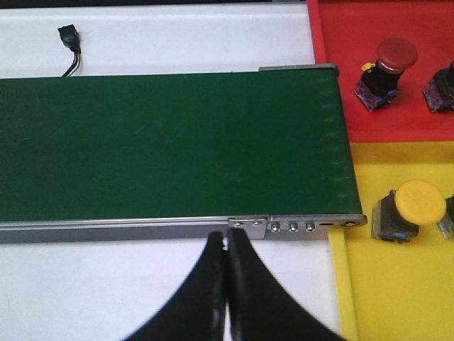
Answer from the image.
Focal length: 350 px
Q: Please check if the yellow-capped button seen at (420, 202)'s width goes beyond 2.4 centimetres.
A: Yes.
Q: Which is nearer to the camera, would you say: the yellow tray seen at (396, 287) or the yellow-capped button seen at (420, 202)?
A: The yellow-capped button.
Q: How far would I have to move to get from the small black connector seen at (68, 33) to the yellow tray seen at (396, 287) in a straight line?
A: 47.2 centimetres.
